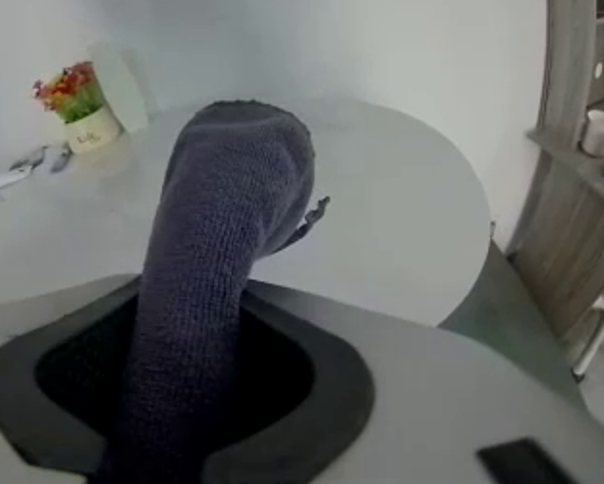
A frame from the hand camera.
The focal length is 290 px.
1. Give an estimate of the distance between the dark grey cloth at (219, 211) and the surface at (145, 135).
53.1 centimetres.
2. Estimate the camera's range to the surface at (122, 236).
32.4 centimetres.
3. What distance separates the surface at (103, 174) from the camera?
42.4 centimetres.
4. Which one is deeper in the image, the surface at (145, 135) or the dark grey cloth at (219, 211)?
The surface at (145, 135).
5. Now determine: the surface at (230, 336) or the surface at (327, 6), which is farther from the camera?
The surface at (327, 6).
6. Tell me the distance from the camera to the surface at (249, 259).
9.4 centimetres.
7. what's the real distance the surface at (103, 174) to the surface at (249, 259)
47.5 centimetres.
